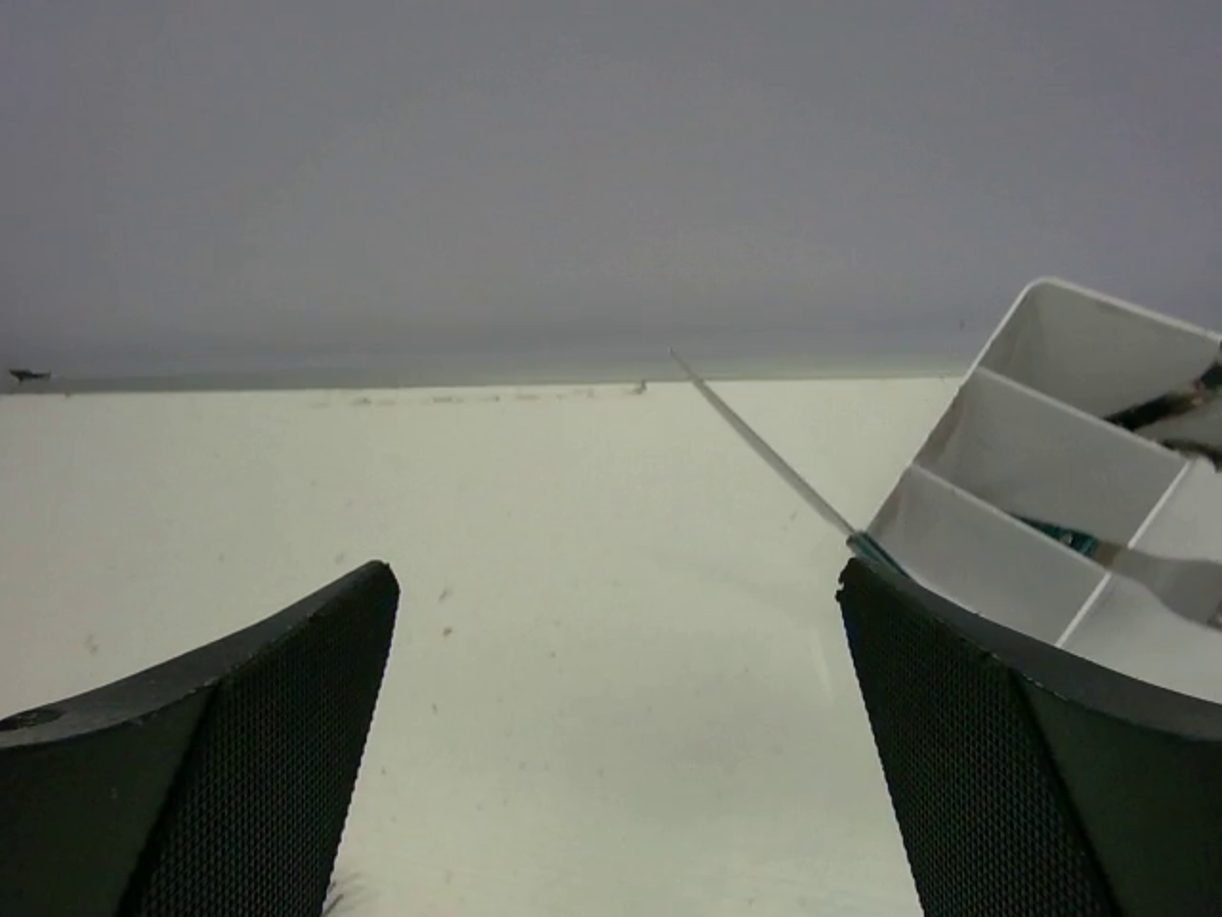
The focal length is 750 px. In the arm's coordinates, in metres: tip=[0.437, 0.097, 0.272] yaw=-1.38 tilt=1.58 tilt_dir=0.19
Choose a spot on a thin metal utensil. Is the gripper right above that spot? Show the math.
Thin metal utensil: at (816, 505)
Going straight down, the gripper lands at: (750, 864)
Gap right in the picture ≈ 0.060 m
Gap up in the picture ≈ 0.196 m
Picture right, in the arm's axes = (cos(yaw), sin(yaw)) = (cos(-1.38), sin(-1.38)) = (0.190, -0.982)
Picture up, in the arm's axes = (-sin(yaw), cos(yaw)) = (0.982, 0.190)
Move = gap right * picture right + gap up * picture up = 0.060 * (0.190, -0.982) + 0.196 * (0.982, 0.190) = (0.204, -0.022) m
Goal = tip + move = (0.437, 0.097) + (0.204, -0.022) = (0.641, 0.075) m
Distance to move = sqrt(0.204^2 + (-0.022)^2) = 0.205 m
Lined up (within 0.02 m)? 0.205 >= 0.02, so no
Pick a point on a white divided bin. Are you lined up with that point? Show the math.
White divided bin: at (1024, 444)
Going straight down, the gripper lands at: (750, 864)
Gap right in the picture ≈ 0.154 m
Gap up in the picture ≈ 0.156 m
Picture right, in the arm's axes = (cos(yaw), sin(yaw)) = (cos(-1.38), sin(-1.38)) = (0.190, -0.982)
Picture up, in the arm's axes = (-sin(yaw), cos(yaw)) = (0.982, 0.190)
Move = gap right * picture right + gap up * picture up = 0.154 * (0.190, -0.982) + 0.156 * (0.982, 0.190) = (0.182, -0.122) m
Goal = tip + move = (0.437, 0.097) + (0.182, -0.122) = (0.619, -0.025) m
Distance to move = sqrt(0.182^2 + (-0.122)^2) = 0.219 m
Lined up (within 0.02 m)? 0.219 >= 0.02, so no
